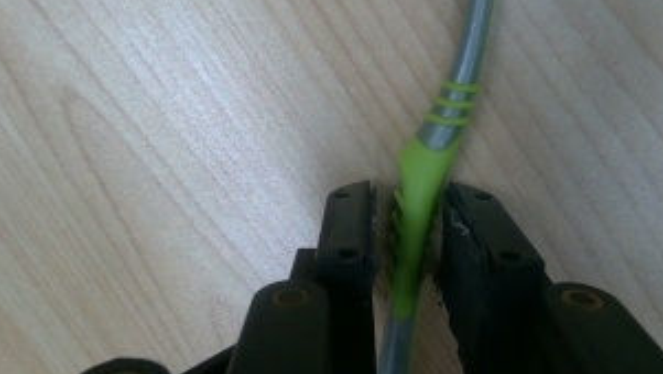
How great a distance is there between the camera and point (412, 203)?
0.282 feet

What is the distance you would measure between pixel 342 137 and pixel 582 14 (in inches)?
2.24

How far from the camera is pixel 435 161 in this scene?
0.085 m

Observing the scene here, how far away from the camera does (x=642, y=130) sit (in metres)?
0.100

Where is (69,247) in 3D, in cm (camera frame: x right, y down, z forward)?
(-6.3, 1.5, 11.8)

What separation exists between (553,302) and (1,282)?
4.94 inches

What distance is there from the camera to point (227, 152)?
4.35 inches

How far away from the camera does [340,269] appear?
0.072 meters

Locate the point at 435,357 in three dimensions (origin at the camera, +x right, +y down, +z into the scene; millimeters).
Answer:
(25, 41, 113)

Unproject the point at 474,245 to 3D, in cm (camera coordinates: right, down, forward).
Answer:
(2.3, 0.9, 7.5)

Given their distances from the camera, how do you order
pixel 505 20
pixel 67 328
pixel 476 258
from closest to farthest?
1. pixel 476 258
2. pixel 505 20
3. pixel 67 328

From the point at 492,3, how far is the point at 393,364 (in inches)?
2.93

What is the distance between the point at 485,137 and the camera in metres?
0.104

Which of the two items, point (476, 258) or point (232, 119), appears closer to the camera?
point (476, 258)

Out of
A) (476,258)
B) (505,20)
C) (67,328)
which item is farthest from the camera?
(67,328)

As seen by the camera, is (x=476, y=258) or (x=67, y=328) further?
(x=67, y=328)

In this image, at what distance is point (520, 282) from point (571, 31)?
0.060 m

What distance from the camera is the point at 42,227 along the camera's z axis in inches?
4.63

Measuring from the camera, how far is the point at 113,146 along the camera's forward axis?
0.370ft

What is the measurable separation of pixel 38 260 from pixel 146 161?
0.038 metres

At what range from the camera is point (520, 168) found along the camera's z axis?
0.104 metres

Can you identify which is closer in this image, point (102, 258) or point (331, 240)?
point (331, 240)

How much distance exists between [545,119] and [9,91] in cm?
12.0
